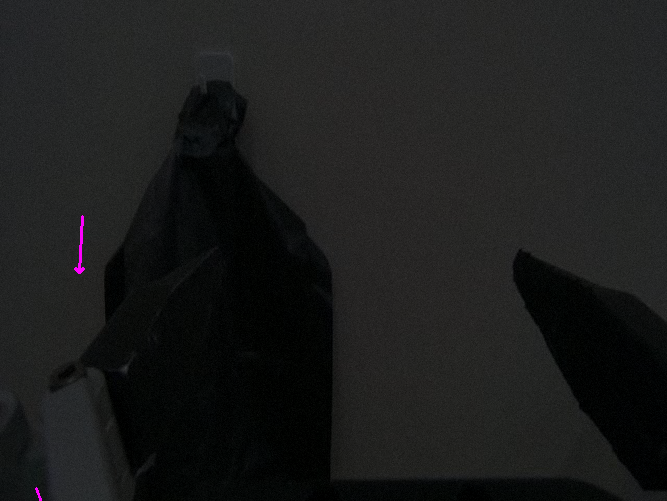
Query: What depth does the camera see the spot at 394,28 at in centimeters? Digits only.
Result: 39.2
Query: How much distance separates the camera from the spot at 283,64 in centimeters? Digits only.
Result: 41.2
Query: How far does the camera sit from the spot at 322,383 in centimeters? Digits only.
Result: 43.1
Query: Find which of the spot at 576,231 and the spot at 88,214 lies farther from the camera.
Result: spot at 88,214
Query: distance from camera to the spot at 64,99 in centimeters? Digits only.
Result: 44.5
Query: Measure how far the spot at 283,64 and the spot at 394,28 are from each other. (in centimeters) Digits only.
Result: 13.5
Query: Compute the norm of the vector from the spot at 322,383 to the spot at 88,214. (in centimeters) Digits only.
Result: 36.5
